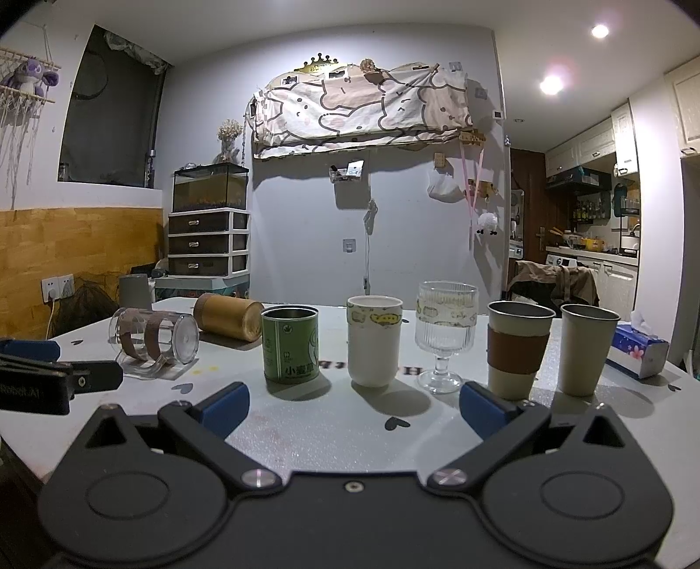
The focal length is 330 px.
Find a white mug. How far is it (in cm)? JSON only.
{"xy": [372, 317], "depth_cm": 34.9}
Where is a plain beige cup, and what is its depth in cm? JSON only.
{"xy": [586, 327], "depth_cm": 30.6}
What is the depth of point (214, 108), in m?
1.319
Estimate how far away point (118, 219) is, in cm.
116.3
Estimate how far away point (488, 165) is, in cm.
118.8
